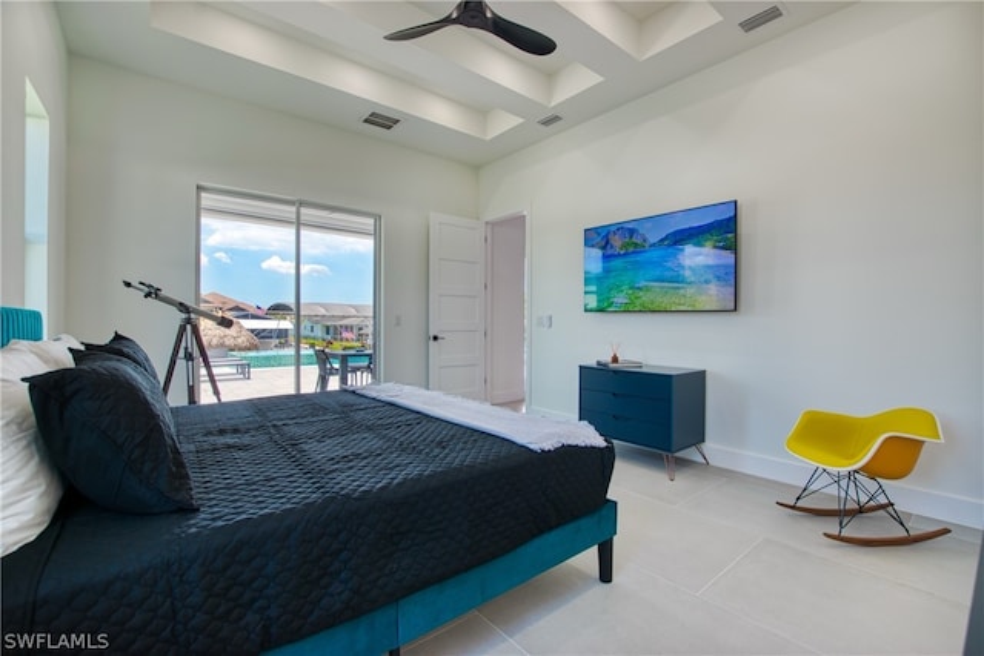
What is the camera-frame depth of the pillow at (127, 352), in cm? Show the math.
Opposite edges: (83, 344), (158, 377)
True size parallel to the image plane ≈ 36.9 cm
Size in the image = sqrt((158 - 83)^2 + (377 - 344)^2) = 82 px
Focal length ≈ 450 px
Distance from the camera = focal length * true size / size in the image = 450 * 36.9 / 82 = 202.5 cm
